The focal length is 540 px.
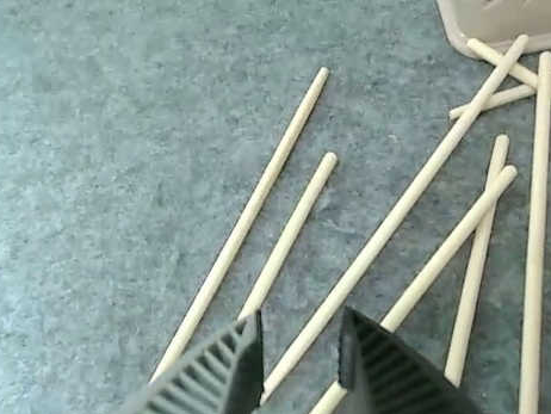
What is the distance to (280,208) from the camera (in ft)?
0.770

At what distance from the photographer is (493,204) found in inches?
8.34

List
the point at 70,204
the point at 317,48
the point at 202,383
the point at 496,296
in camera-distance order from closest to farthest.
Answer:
the point at 202,383, the point at 496,296, the point at 70,204, the point at 317,48

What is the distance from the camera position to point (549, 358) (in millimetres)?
181

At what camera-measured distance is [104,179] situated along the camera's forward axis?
10.31 inches

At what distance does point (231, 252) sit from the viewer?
0.225 meters

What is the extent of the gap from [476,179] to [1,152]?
0.231m

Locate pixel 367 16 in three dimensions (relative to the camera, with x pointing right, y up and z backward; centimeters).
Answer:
(4.8, 9.9, -28.5)

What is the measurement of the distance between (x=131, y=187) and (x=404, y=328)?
0.140 meters

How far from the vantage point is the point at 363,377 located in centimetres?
10.3

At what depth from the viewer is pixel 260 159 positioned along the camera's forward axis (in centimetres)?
25.1

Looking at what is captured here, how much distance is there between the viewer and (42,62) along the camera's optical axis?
12.36 inches

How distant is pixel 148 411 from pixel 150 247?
0.148 metres

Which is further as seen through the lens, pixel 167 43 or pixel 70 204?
pixel 167 43

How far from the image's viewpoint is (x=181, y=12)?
0.313 m

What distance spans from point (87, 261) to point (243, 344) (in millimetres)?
147

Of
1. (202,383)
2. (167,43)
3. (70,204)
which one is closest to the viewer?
(202,383)

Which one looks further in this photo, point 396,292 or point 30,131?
point 30,131

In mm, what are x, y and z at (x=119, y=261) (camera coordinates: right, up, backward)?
(-67, -24, -237)

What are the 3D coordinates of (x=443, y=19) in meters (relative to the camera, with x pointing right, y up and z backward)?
(0.084, 0.093, -0.271)

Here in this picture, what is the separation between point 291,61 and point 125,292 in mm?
140

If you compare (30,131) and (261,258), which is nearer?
(261,258)

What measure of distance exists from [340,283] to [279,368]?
3.9cm
